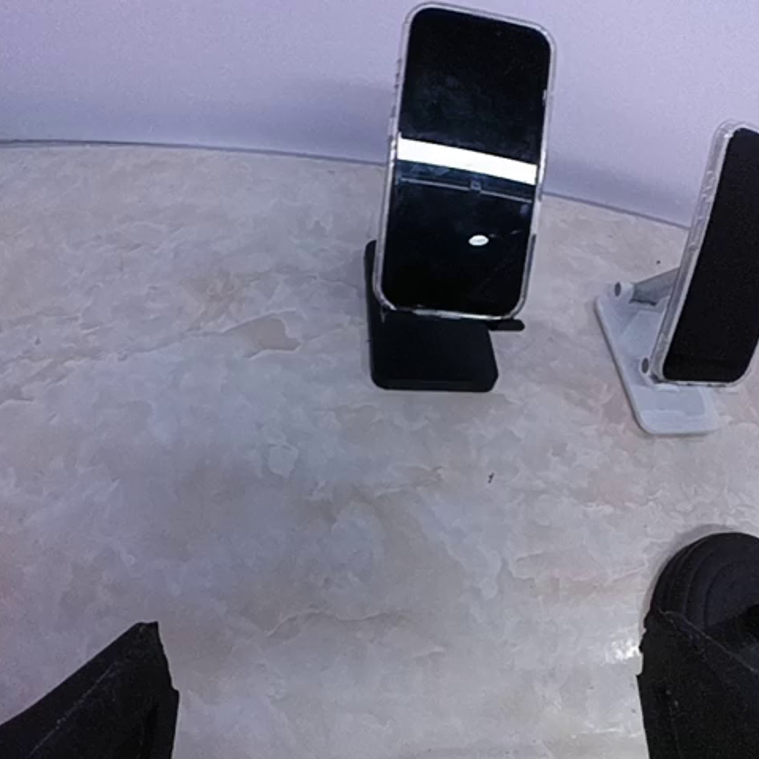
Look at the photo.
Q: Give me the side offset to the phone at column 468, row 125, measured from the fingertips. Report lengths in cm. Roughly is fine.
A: 3cm to the right
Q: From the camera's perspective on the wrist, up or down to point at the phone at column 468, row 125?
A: Up
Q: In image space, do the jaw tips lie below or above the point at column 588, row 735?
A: Above
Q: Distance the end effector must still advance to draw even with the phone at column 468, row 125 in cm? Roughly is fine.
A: About 20cm
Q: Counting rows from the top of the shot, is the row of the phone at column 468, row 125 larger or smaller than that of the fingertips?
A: Smaller
